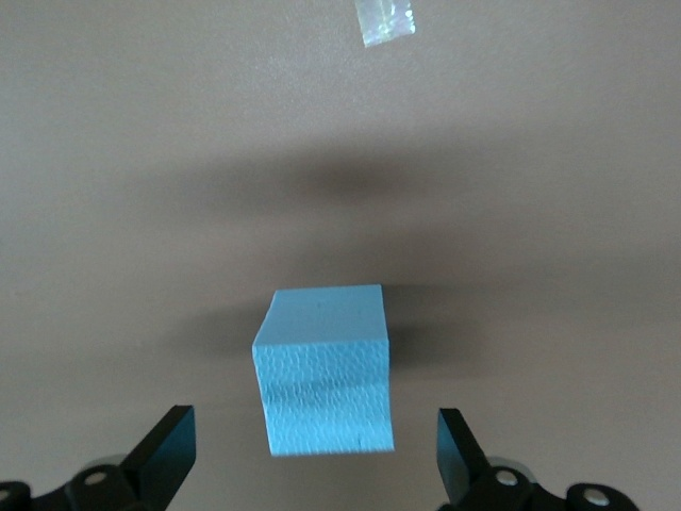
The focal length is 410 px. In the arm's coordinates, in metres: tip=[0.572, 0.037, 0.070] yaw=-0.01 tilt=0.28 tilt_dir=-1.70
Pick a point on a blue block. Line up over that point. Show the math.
Blue block: at (320, 346)
Going straight down, the gripper lands at: (320, 392)
Offset right in the image ≈ 0.001 m
Offset up in the image ≈ 0.022 m
Image right, in the arm's axes = (cos(yaw), sin(yaw)) = (cos(-0.01), sin(-0.01)) = (1.000, -0.010)
Image up, in the arm's axes = (-sin(yaw), cos(yaw)) = (0.010, 1.000)
Move = offset right * image right + offset up * image up = 0.001 * (1.000, -0.010) + 0.022 * (0.010, 1.000) = (0.001, 0.022) m
Target = tip + move = (0.572, 0.037) + (0.001, 0.022) = (0.573, 0.059) m
Length of the move = sqrt(0.001^2 + 0.022^2) = 0.022 m
Lined up before moving (within 0.02 m)? 0.022 >= 0.02, so no
